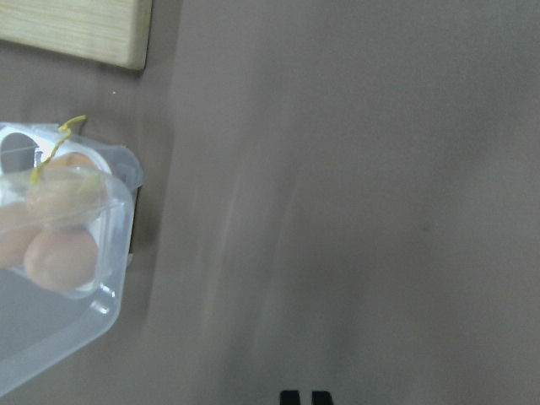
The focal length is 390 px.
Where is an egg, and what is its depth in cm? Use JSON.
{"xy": [61, 257], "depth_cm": 23.3}
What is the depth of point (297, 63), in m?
0.216
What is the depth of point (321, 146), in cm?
22.1
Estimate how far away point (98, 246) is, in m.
0.249
